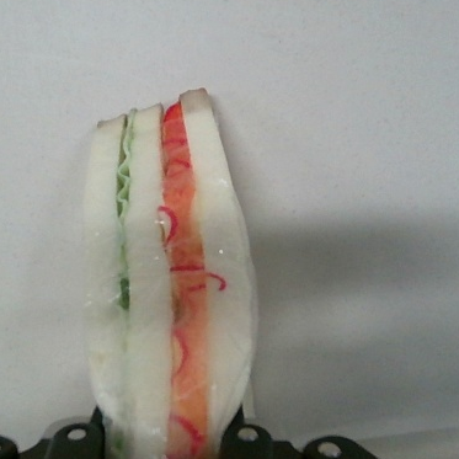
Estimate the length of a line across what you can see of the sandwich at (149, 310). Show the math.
Actual span: about 5.0 cm
Endpoints: (84, 311), (256, 309)
Span in pixels = sqrt((256 - 84)^2 + (311 - 309)^2) = 172 px
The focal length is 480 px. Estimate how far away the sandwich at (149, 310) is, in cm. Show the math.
Distance from the camera = focal length * actual span / span in pixels = 480 * 5.0 / 172 = 14.0 cm
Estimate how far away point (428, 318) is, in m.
0.209
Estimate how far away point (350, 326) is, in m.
0.210
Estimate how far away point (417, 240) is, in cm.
20.3
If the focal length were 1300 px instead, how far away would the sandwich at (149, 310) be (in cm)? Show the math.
Distance from the camera = focal length * actual span / span in pixels = 1300 * 5.0 / 172 = 37.8 cm
